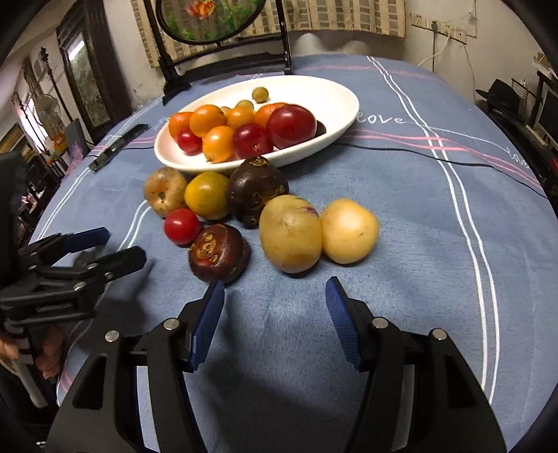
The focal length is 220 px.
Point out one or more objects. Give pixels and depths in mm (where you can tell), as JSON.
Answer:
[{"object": "water chestnut", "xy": [220, 253]}, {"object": "thin black cable", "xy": [408, 150]}, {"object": "white oval plate", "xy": [314, 94], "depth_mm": 266}]

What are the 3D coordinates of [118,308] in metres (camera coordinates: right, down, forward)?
(-0.130, 0.066, 0.132)

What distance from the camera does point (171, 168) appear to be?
16.7 centimetres

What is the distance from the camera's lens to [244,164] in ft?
0.476

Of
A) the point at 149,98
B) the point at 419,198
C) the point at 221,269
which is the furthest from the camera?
the point at 149,98

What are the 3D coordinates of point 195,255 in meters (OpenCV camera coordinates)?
(-0.052, 0.018, 0.131)

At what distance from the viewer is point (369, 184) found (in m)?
0.164

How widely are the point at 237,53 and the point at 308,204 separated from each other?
125.1 cm

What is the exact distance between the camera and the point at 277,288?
0.127m

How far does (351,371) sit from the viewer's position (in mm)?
90

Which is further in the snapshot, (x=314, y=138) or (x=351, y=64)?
(x=351, y=64)

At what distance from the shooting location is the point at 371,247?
4.53 inches

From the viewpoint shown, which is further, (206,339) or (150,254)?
(150,254)

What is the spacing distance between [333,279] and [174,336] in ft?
0.266

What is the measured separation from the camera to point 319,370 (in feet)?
0.308

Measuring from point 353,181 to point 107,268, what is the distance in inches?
7.76

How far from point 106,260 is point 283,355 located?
128 millimetres

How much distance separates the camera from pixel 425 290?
106mm
